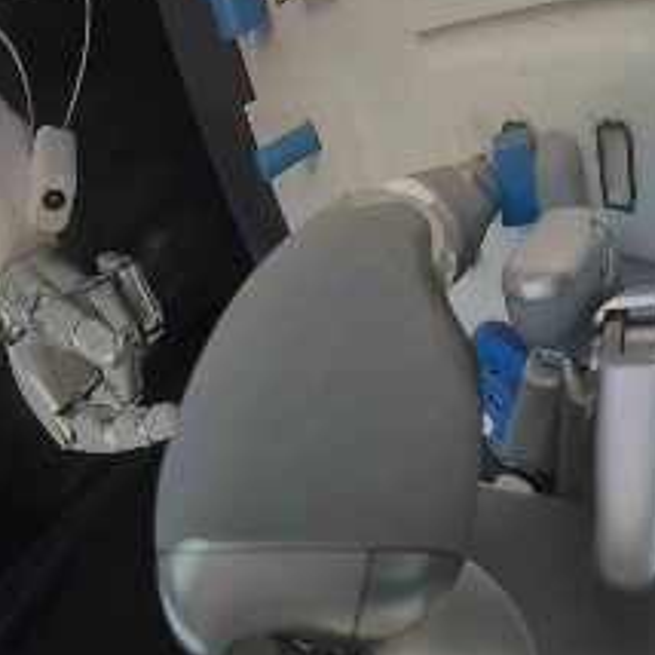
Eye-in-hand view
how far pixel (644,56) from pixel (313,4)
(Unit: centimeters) Around 17.7 cm, point to point.
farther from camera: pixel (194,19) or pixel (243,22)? Pixel (194,19) lies farther out.
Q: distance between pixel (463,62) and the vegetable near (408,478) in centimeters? I can't spot any vegetable.
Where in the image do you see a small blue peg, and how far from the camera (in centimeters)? (512,169), 11.7 cm
